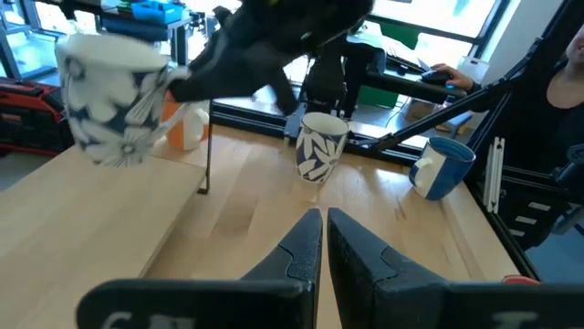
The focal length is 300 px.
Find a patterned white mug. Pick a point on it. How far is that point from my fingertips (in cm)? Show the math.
Where the fingertips would meet: at (322, 219), depth: about 11.0 cm
Patterned white mug: at (116, 74), depth: about 22.9 cm
Ahead = object depth - fingertip depth = 22.9 - 11.0 = 11.9 cm
Right of the fingertips: about -15.0 cm
Down from the fingertips: about -9.2 cm
Straight-line distance = sqrt(ahead^2 + right^2 + down^2) = sqrt(11.9^2 + (-15.0)^2 + (-9.2)^2) = 21.2 cm
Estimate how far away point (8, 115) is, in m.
1.507
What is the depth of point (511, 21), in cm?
258.7
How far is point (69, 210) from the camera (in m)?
0.331
